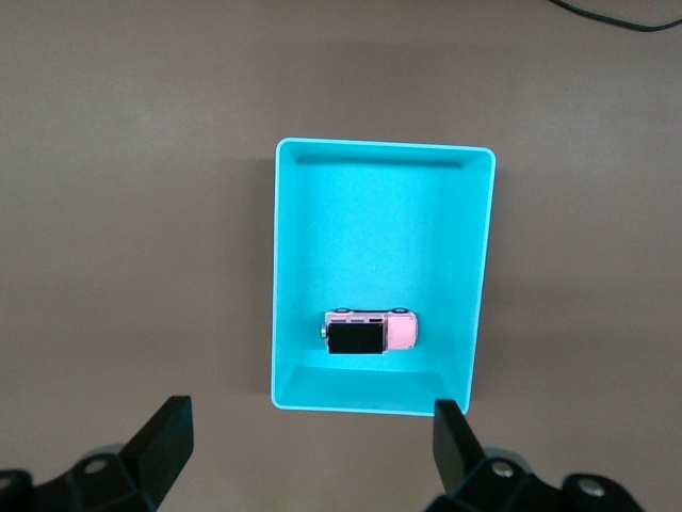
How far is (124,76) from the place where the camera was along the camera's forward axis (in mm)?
541

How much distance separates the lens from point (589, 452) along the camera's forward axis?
2.021ft

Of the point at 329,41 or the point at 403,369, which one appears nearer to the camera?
the point at 329,41

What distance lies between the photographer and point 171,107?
546 mm

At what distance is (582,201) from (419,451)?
431mm

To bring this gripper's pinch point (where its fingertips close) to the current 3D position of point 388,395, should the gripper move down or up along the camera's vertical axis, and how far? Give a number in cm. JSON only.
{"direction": "down", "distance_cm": 11.7}

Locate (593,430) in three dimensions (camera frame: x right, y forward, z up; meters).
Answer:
(0.373, 0.610, -0.258)

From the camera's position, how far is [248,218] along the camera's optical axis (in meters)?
0.568

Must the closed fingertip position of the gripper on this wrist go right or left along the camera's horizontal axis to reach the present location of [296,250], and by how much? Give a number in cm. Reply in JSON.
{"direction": "left", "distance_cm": 5.4}

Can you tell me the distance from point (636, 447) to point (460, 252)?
0.418 meters

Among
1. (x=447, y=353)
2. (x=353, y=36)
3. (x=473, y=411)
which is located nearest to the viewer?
(x=353, y=36)

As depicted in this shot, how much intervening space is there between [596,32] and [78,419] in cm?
90.8

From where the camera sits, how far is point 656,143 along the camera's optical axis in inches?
21.42

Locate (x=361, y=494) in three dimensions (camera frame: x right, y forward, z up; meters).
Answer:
(0.028, 0.633, -0.366)

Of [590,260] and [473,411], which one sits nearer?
[590,260]

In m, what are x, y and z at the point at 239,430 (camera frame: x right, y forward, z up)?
(-0.157, 0.619, -0.260)

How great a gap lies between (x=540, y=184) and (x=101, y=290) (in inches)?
24.86

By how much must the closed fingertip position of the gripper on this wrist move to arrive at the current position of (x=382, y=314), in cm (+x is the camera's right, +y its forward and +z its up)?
(6.3, 39.7, -1.7)

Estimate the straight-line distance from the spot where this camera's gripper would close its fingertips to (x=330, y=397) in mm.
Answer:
381

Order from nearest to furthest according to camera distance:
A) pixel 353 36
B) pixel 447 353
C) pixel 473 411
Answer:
pixel 353 36 → pixel 447 353 → pixel 473 411

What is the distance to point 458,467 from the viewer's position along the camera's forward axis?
116mm

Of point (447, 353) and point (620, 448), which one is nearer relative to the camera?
point (447, 353)

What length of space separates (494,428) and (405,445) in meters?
0.136

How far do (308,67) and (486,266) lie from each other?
14.10 inches

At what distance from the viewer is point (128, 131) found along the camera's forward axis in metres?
0.552

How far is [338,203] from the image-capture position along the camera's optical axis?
562mm

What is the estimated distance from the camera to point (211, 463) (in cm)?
62.8
